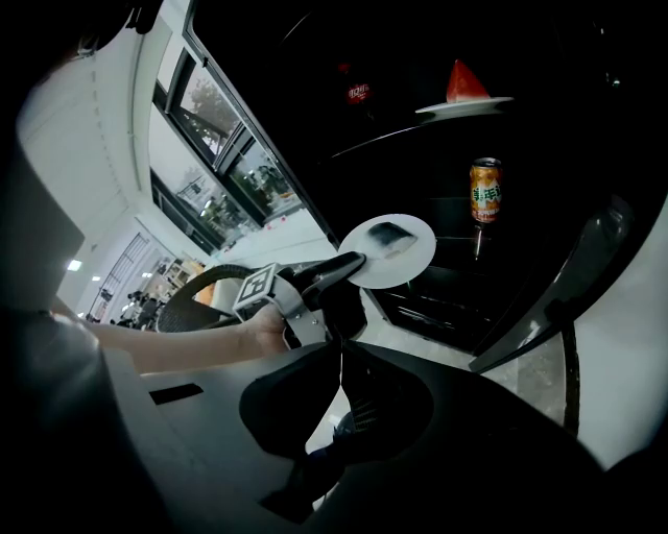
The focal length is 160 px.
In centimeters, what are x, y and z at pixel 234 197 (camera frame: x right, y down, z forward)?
(-101.2, -65.0, 124.5)

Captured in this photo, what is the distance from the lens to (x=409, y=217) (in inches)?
9.73

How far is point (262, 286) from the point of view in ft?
0.630

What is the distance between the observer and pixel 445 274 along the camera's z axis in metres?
0.475

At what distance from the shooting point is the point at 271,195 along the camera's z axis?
128.0cm

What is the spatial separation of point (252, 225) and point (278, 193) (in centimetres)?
54.2

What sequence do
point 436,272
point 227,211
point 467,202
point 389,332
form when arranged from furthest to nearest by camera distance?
1. point 227,211
2. point 389,332
3. point 436,272
4. point 467,202

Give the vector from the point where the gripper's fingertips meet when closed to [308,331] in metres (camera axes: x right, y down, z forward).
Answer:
(-0.028, 0.015, 0.050)

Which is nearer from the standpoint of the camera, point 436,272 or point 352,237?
point 352,237

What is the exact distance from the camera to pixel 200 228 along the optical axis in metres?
2.261

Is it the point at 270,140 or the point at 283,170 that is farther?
the point at 283,170

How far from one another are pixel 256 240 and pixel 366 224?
1457mm

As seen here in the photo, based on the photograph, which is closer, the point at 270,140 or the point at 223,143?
the point at 270,140

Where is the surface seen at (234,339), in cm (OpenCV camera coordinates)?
(-12.0, 8.1, 14.6)

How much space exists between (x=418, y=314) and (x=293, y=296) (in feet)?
1.854

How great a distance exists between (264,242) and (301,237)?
492 millimetres

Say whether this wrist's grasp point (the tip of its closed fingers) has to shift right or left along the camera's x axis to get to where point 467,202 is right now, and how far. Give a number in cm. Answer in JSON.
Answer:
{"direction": "right", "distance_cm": 32.7}

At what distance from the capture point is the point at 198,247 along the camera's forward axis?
2.748m

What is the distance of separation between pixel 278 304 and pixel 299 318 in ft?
0.092

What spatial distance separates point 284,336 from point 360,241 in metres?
0.182

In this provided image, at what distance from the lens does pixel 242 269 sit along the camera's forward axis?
82.9 cm

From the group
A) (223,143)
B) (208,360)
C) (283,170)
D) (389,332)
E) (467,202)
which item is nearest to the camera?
(208,360)

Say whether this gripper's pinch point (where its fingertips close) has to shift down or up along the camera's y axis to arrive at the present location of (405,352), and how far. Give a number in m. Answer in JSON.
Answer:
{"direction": "down", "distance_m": 0.302}

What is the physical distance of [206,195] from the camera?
1510 mm

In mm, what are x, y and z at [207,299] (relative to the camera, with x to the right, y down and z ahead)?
(-1440, 355, 1366)

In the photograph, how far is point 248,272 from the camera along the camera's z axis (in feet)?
2.793

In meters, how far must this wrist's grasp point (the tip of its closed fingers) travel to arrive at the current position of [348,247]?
0.182
